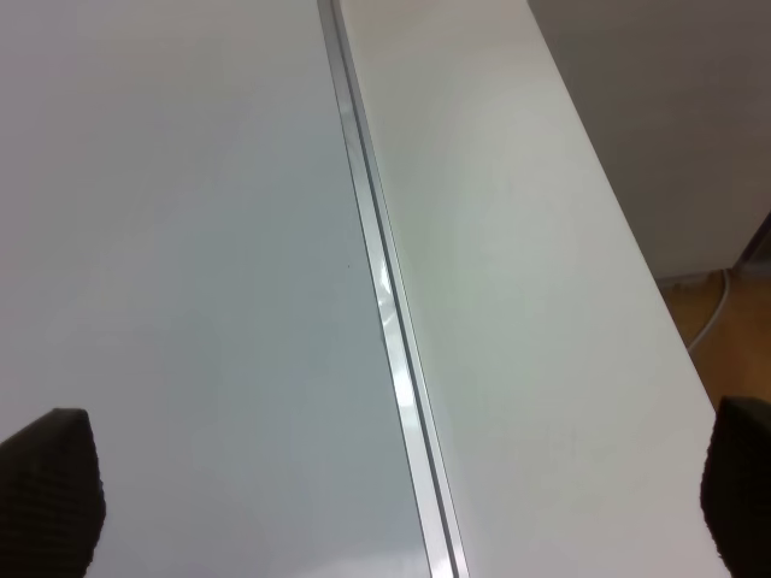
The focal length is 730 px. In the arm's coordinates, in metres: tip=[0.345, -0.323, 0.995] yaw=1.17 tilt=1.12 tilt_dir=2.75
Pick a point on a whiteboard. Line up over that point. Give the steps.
Whiteboard: pixel (182, 241)
Going straight down, the gripper lands: below the image
Gap right in the image ≈ -0.117 m
Gap up in the image ≈ 0.261 m
Image right, in the arm's axes = (cos(yaw), sin(yaw)) = (cos(1.17), sin(1.17)) = (0.390, 0.921)
Image up, in the arm's axes = (-sin(yaw), cos(yaw)) = (-0.921, 0.390)
Move = gap right × image right + gap up × image up = -0.117 × (0.390, 0.921) + 0.261 × (-0.921, 0.390) = (-0.286, -0.006) m
Target = tip + move = (0.345, -0.323) + (-0.286, -0.006) = (0.059, -0.329) m
Length of the move = √((-0.286)² + (-0.006)²) = 0.286 m
Lined up before the move (within 0.02 m)? 0.286 ≥ 0.02, so no
